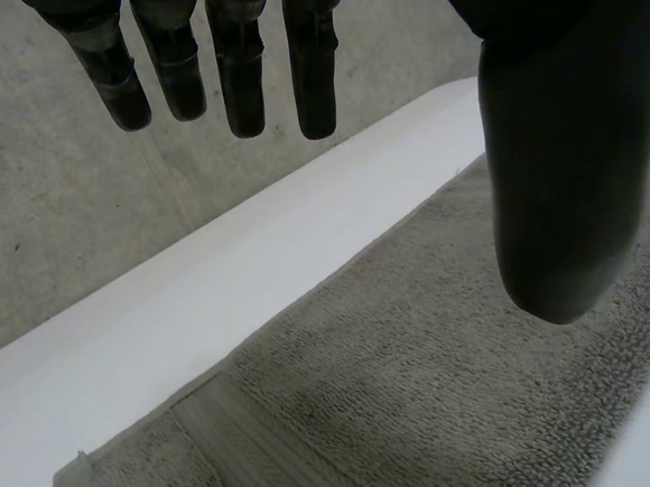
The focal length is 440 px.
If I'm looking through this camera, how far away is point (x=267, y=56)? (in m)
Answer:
Around 0.727 m
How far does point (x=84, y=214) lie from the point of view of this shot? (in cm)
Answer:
Around 58.1 cm
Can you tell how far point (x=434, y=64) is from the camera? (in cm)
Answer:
Around 98.1 cm
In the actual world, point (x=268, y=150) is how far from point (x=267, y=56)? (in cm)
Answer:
Around 15.5 cm
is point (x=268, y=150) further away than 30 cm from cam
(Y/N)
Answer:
Y
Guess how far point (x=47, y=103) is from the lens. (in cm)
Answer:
Around 54.3 cm
